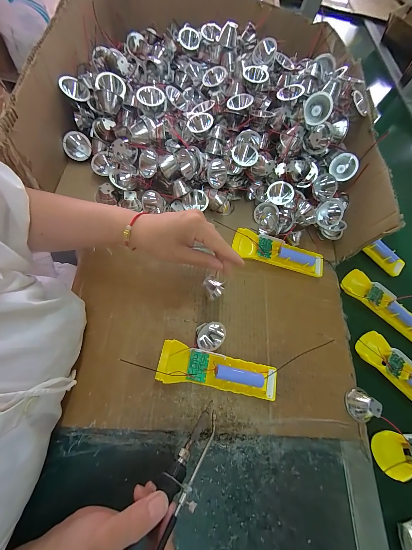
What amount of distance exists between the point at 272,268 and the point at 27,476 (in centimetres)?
38.8

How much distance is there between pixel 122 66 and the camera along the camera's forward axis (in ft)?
1.160

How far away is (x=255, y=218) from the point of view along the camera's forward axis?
415 millimetres

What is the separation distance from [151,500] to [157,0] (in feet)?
2.671

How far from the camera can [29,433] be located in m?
0.198

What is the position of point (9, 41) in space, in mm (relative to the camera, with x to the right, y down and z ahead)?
(-861, -1020, 977)

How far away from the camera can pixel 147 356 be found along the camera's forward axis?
0.311m

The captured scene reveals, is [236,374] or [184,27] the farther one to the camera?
[184,27]

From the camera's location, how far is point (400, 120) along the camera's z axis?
0.682 m

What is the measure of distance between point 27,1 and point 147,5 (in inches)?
33.56

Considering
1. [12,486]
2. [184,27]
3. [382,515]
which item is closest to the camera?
[12,486]

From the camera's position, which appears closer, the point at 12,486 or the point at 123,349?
the point at 12,486

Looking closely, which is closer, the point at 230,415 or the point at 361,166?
the point at 230,415

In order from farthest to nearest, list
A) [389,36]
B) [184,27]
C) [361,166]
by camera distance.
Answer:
[389,36] > [184,27] > [361,166]

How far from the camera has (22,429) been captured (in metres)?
0.189

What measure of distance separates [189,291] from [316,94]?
0.365 metres

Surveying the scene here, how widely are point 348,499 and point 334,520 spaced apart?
0.028 metres

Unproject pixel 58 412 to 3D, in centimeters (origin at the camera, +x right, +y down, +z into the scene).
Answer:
(-16.0, 14.9, 24.3)

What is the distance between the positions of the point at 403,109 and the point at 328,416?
34.41 inches

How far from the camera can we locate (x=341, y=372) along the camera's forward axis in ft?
1.066

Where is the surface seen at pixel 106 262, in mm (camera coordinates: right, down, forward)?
(-157, -20, 354)

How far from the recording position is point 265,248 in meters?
0.368

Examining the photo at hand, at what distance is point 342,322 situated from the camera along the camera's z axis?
36.0 cm
